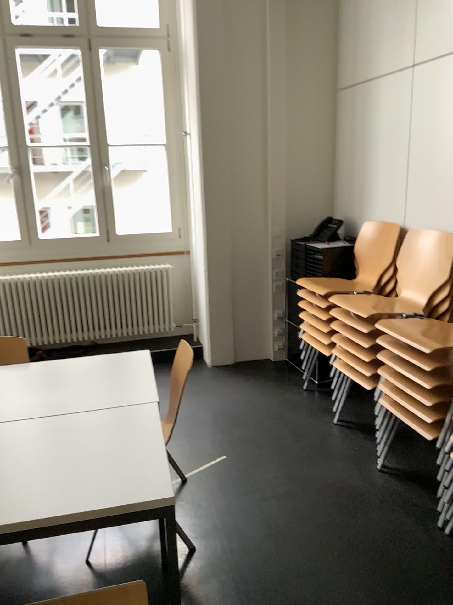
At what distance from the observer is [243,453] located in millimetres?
2904

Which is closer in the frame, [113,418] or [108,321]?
[113,418]

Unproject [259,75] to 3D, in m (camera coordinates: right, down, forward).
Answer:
(0.26, -1.66, 3.78)

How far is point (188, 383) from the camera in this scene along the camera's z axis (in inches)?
154

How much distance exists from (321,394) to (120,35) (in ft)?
10.5

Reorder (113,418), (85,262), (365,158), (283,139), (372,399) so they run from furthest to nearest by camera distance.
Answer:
(85,262)
(283,139)
(365,158)
(372,399)
(113,418)

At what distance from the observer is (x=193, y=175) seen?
4.16 m

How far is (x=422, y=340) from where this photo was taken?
2230 millimetres

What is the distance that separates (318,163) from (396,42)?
1110 mm

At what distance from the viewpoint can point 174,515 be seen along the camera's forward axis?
238 centimetres

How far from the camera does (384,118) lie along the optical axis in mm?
3305

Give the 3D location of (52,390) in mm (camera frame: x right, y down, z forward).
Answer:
(-729, 394, 2107)

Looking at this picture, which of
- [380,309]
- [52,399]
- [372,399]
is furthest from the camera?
[372,399]

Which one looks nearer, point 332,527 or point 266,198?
point 332,527

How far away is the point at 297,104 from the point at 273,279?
1384 millimetres

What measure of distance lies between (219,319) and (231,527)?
2000 millimetres

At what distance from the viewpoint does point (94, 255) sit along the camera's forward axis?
4.32 m

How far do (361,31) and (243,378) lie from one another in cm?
268

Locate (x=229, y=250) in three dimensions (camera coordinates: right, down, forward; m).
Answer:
(0.03, -0.36, 4.02)

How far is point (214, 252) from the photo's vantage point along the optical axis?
13.0 ft

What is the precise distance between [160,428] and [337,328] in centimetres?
158

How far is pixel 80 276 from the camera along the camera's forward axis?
13.8 ft

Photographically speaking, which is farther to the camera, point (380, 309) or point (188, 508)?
point (380, 309)
